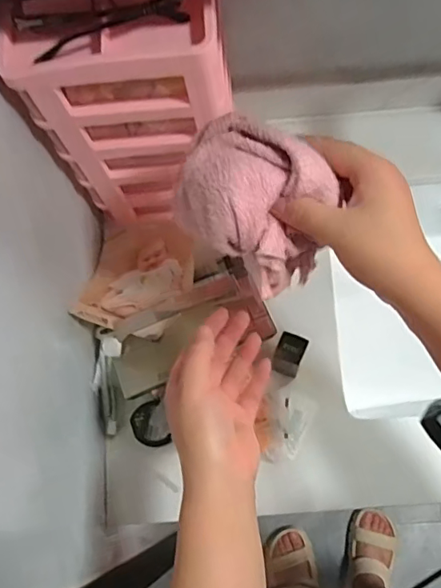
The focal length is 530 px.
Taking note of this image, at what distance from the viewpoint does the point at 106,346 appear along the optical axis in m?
0.588

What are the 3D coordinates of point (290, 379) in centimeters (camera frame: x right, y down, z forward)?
(7.9, 9.8, 58.8)

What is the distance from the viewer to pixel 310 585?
1.178 meters

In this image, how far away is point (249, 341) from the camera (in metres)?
0.487

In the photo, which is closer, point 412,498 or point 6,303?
point 6,303

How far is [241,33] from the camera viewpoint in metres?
0.649

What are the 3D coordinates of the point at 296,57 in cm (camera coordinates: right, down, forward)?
(9.3, -27.9, 66.6)

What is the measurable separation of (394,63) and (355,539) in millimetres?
1053

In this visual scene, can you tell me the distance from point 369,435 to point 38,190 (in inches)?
16.48

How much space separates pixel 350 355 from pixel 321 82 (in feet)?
1.433

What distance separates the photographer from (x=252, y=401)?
473 millimetres

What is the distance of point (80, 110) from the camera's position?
48.1cm

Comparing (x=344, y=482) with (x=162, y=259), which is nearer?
(x=344, y=482)

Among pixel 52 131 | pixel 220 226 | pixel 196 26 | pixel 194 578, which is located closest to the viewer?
pixel 194 578

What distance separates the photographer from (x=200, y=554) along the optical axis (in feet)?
1.150

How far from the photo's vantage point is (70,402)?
51.9cm

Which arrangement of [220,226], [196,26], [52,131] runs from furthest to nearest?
[52,131], [196,26], [220,226]

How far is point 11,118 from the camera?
1.574 ft

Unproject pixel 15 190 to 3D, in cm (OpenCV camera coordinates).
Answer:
(-17.1, -8.4, 47.2)

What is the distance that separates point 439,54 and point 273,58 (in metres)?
0.197

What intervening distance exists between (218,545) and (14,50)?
16.11 inches

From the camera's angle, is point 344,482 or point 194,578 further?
point 344,482

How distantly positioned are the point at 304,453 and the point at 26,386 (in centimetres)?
30.0
